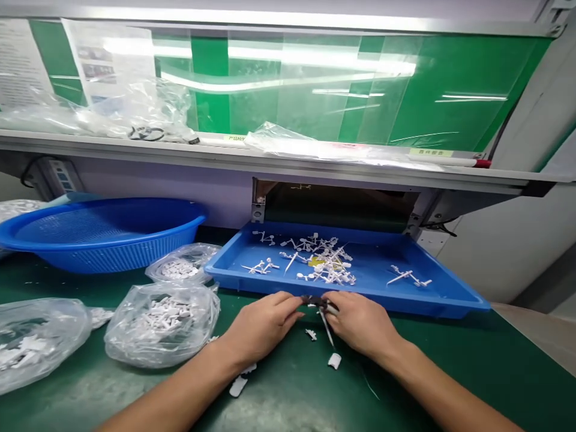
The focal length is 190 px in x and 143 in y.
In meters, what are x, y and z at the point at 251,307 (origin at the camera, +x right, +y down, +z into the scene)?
(-0.057, 0.188, 0.295)

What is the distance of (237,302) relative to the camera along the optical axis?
40.4 centimetres

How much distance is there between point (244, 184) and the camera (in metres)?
0.657

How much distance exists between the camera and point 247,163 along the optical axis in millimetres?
432

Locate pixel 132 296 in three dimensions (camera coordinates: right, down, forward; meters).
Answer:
(-0.275, 0.189, 0.336)

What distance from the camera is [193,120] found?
53.5cm

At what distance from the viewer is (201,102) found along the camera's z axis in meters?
0.558

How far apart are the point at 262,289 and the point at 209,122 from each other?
2.211 feet

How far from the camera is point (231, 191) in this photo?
0.664 meters

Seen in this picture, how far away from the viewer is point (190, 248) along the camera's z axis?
511 millimetres

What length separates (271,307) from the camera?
0.281 metres

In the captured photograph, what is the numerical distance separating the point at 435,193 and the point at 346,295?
1.796ft

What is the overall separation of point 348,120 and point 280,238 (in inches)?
19.32

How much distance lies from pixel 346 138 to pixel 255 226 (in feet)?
1.592

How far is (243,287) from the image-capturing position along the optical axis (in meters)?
0.412

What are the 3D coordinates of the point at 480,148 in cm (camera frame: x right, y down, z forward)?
(50.8, -23.6, 50.5)

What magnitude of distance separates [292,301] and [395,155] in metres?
0.489

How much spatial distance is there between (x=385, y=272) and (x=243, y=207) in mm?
524
